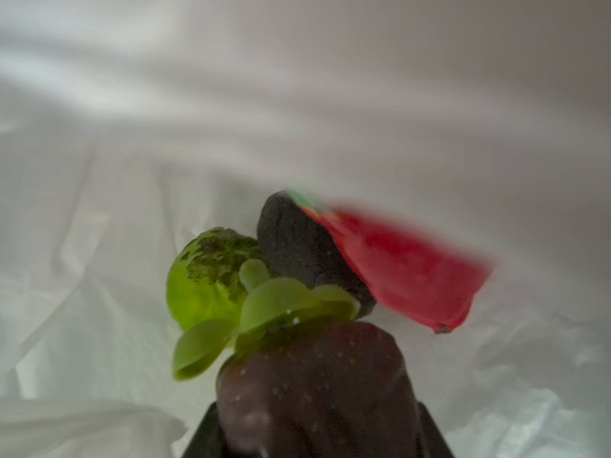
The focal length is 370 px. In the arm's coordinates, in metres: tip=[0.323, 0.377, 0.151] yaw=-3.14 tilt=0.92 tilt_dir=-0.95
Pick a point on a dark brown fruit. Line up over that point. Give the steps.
Dark brown fruit: pixel (315, 408)
Going straight down, the gripper lands at: (315, 425)
Offset right in the image ≈ 0.012 m
Offset up in the image ≈ 0.008 m
Image right, in the arm's axes = (cos(yaw), sin(yaw)) = (cos(-3.14), sin(-3.14)) = (-1.000, -0.002)
Image up, in the arm's axes = (-sin(yaw), cos(yaw)) = (0.002, -1.000)
Move = offset right × image right + offset up × image up = 0.012 × (-1.000, -0.002) + 0.008 × (0.002, -1.000) = (-0.012, -0.008) m
New position = tip + move = (0.323, 0.377) + (-0.012, -0.008) = (0.311, 0.369) m
Distance to move = √((-0.012)² + (-0.008)²) = 0.014 m
Lined up already (within 0.02 m)? 0.014 < 0.02, so yes
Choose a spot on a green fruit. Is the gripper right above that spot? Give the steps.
Green fruit: pixel (204, 279)
Going straight down, the gripper lands at: (315, 425)
Offset right in the image ≈ -0.137 m
Offset up in the image ≈ 0.045 m
Image right, in the arm's axes = (cos(yaw), sin(yaw)) = (cos(-3.14), sin(-3.14)) = (-1.000, -0.002)
Image up, in the arm's axes = (-sin(yaw), cos(yaw)) = (0.002, -1.000)
Move = offset right × image right + offset up × image up = -0.137 × (-1.000, -0.002) + 0.045 × (0.002, -1.000) = (0.137, -0.045) m
New position = tip + move = (0.323, 0.377) + (0.137, -0.045) = (0.460, 0.332) m
Distance to move = √(0.137² + (-0.045)²) = 0.144 m
Lined up (within 0.02 m)? 0.144 ≥ 0.02, so no
